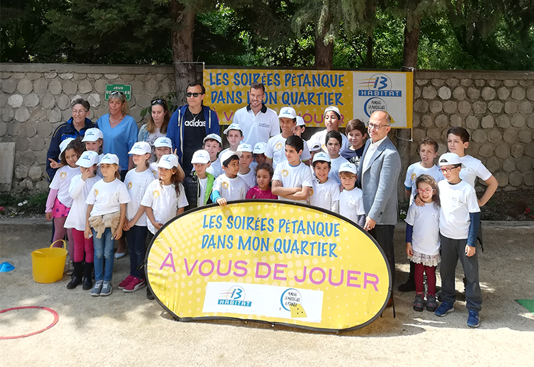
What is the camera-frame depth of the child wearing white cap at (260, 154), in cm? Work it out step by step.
Edges: (260, 141), (258, 163)
Physical size parallel to the image plane ≈ 22.6 cm
Size in pixels = √((260 - 258)² + (163 - 141)²) = 22 px
Focal length ≈ 490 px
Distance = focal length · physical size / size in pixels = 490 · 22.6 / 22 = 503.4 cm
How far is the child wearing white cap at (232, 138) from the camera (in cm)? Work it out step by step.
Edges: (238, 124), (220, 158)
Physical size parallel to the image plane ≈ 40.8 cm
Size in pixels = √((238 - 220)² + (158 - 124)²) = 38 px
Distance = focal length · physical size / size in pixels = 490 · 40.8 / 38 = 526.1 cm
